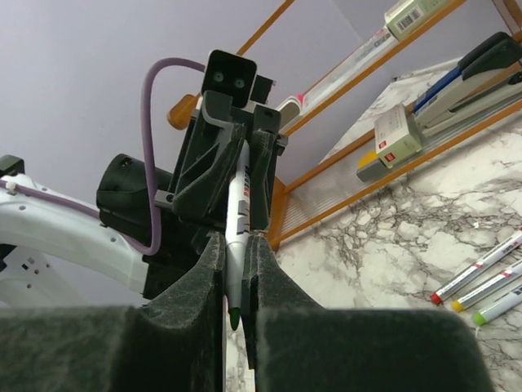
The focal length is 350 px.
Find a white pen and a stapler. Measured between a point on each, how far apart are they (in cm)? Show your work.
White pen: pixel (238, 188), depth ~ 16.6 cm
Stapler: pixel (493, 73), depth ~ 44.1 cm
Offset across the image ~ 34.2 cm
Depth offset = 44.1 - 16.6 = 27.5 cm
Total distance = sqrt(offset across the image**2 + depth offset**2) = sqrt(34.2**2 + 27.5**2) = 43.9 cm
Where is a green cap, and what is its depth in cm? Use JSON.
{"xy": [479, 318], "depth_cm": 29.0}
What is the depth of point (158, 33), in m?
0.720
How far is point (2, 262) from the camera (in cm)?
38.5
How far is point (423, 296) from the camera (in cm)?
35.3
